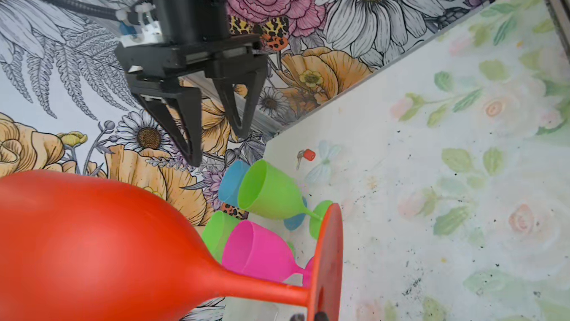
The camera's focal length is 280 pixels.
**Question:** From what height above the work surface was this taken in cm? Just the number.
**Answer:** 35.7

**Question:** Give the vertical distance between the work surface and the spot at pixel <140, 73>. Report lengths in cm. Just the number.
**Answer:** 36.3

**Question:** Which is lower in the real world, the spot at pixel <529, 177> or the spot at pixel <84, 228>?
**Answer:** spot at pixel <529, 177>

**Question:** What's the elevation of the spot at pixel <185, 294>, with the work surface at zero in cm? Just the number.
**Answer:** 31.6

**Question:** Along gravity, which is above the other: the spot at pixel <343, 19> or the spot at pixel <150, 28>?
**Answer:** spot at pixel <150, 28>

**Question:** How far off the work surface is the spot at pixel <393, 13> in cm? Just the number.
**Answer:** 4.6

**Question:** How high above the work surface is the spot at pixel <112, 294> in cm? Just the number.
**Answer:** 33.6

